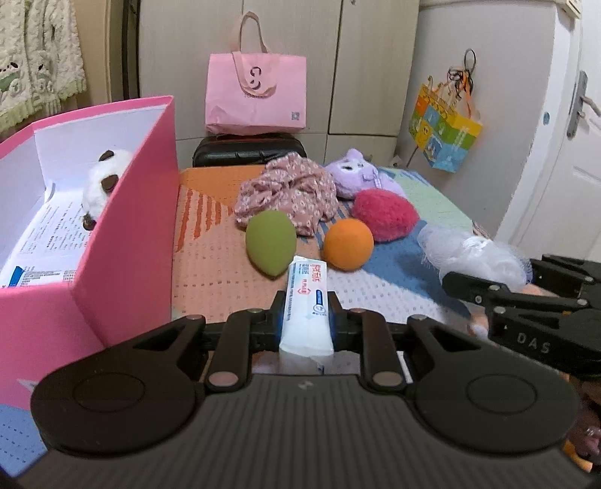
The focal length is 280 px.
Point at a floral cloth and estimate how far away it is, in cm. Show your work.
Position in the image: (293, 186)
Endpoints: (240, 186), (336, 199)
Apparent span = sqrt((336 - 240)**2 + (199 - 186)**2) = 97 px
True span ~ 9.6 cm
Distance from the camera = focal length * true span / apparent span = 280 * 9.6 / 97 = 27.7 cm
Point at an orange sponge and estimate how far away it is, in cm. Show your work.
Position in the image: (349, 240)
Endpoints: (336, 268), (360, 220)
Apparent span = sqrt((360 - 336)**2 + (268 - 220)**2) = 54 px
True span ~ 4.2 cm
Distance from the camera = focal length * true span / apparent span = 280 * 4.2 / 54 = 21.8 cm
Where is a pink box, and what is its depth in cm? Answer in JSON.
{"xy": [117, 296], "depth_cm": 8.0}
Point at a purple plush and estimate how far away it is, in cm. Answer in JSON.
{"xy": [353, 173], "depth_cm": 30.9}
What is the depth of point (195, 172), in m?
0.35
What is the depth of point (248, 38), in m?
0.77
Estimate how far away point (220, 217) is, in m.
0.27
